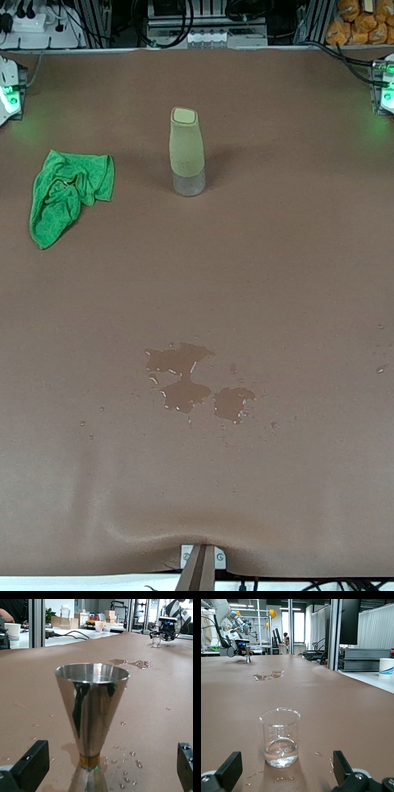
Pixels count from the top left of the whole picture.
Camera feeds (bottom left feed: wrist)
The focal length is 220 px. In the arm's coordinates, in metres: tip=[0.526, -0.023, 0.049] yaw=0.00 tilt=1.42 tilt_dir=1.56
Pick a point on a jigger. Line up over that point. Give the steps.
Jigger: at (91, 713)
Where the gripper would land: (113, 753)
Error right in the image ≈ -0.013 m
Error up in the image ≈ -0.028 m (measured in the arm's xy plane; from this camera angle, the point appears above the landing spot)
Image right, in the arm's axes = (cos(yaw), sin(yaw)) = (cos(0.00), sin(0.00)) = (1.000, 0.000)
Image up, in the arm's axes = (-sin(yaw), cos(yaw)) = (0.000, 1.000)
Move = error right * image right + error up * image up = -0.013 * (1.000, 0.000) + (-0.028) * (0.000, 1.000) = (-0.013, -0.028) m
Goal = tip + move = (0.526, -0.023) + (-0.013, -0.028) = (0.513, -0.051) m
Length of the move = sqrt((-0.013)^2 + (-0.028)^2) = 0.031 m
Lined up before moving (within 0.02 m)? 0.031 >= 0.02, so no
